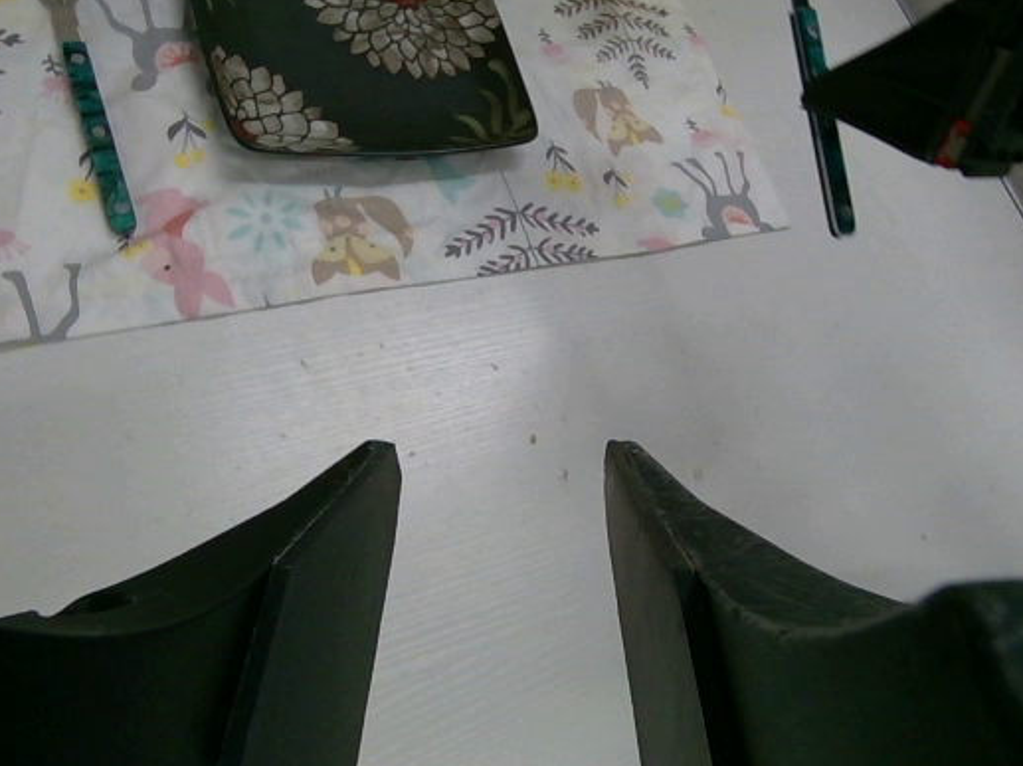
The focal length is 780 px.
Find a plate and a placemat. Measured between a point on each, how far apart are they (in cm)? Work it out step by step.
Plate: pixel (353, 32), depth ~ 48.9 cm
Placemat: pixel (4, 260), depth ~ 36.3 cm
Difference across the image ~ 21.2 cm
Depth difference = 48.9 - 36.3 = 12.6 cm
Total distance = sqrt(difference across the image**2 + depth difference**2) = sqrt(21.2**2 + 12.6**2) = 24.7 cm
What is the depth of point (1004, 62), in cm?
29.5
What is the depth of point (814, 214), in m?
0.61
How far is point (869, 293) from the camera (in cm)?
59.5
